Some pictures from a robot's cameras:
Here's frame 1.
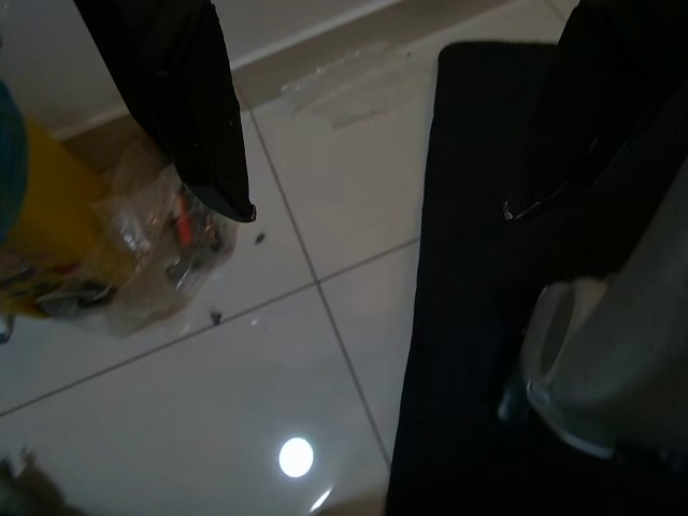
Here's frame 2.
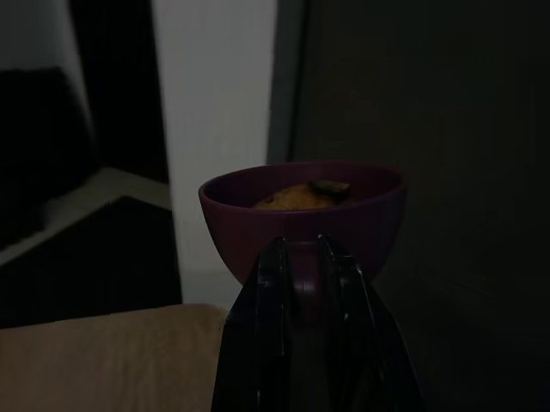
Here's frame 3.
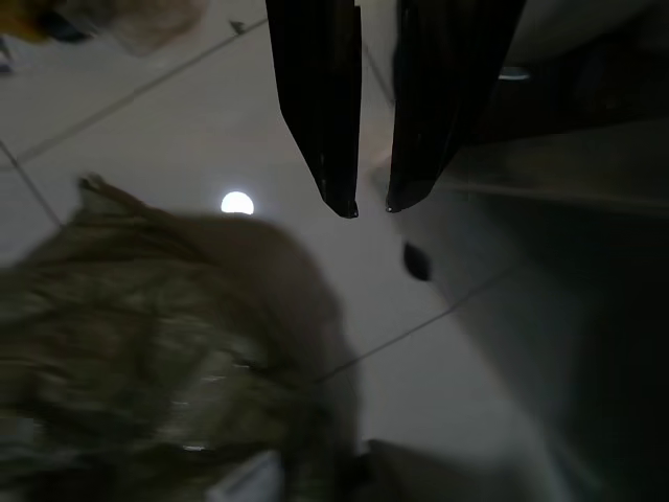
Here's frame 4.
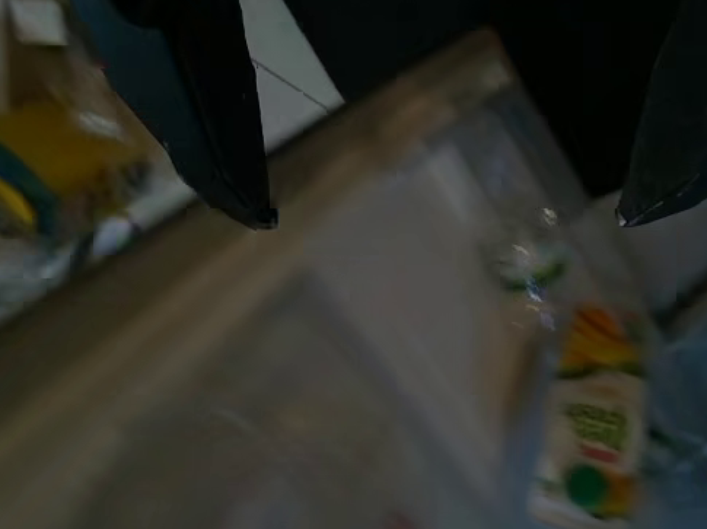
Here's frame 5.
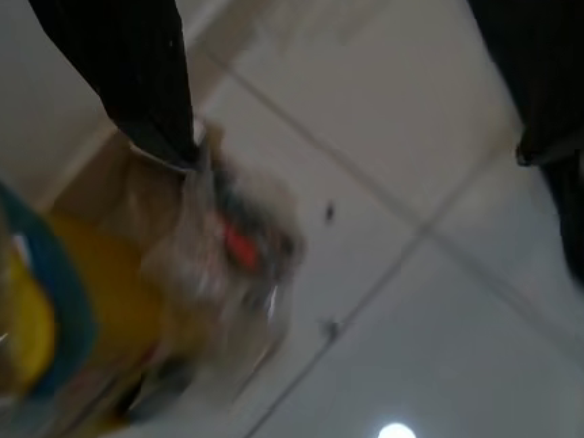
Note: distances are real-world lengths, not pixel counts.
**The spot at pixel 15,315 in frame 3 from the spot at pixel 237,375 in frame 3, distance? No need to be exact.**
About 20 cm

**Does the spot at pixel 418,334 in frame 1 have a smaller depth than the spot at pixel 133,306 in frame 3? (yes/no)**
No

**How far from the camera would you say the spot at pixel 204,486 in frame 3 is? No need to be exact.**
About 33 cm

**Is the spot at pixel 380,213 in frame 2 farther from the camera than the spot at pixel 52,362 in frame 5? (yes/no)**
No

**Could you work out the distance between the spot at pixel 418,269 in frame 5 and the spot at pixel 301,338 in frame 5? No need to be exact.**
About 16 cm

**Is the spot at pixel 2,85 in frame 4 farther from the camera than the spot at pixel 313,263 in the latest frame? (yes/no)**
Yes

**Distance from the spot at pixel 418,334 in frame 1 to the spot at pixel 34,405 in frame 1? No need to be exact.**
About 57 cm

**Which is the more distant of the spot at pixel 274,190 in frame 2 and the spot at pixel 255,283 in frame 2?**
The spot at pixel 274,190 in frame 2

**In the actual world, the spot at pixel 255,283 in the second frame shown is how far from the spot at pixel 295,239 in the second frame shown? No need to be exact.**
About 3 cm

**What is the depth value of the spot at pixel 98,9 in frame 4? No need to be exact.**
About 7 cm

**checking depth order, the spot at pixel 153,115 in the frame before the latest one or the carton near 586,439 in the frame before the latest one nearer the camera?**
The spot at pixel 153,115 in the frame before the latest one

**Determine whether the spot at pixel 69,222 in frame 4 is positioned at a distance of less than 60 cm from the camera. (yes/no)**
No

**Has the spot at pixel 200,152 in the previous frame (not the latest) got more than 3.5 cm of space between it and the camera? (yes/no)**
Yes

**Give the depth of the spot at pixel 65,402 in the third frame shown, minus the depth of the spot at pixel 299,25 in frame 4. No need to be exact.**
-50 cm

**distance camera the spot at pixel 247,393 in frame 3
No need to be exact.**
About 39 cm

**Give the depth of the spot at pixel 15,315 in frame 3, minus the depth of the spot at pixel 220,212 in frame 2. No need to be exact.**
23 cm

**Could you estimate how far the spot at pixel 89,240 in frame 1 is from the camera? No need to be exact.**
About 56 cm

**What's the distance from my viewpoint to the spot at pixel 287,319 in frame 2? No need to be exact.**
About 7 cm

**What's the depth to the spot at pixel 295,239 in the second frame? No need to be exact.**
About 11 cm

